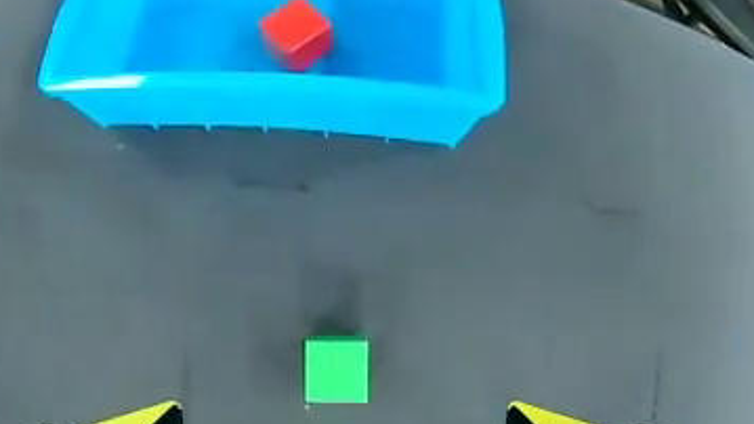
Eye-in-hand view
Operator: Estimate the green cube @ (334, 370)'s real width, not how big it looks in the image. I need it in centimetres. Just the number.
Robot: 3.0
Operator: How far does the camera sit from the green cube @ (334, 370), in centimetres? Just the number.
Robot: 20.0
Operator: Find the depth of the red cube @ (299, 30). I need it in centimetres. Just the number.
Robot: 21.2
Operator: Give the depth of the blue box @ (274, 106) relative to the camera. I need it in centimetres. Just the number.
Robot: 20.1
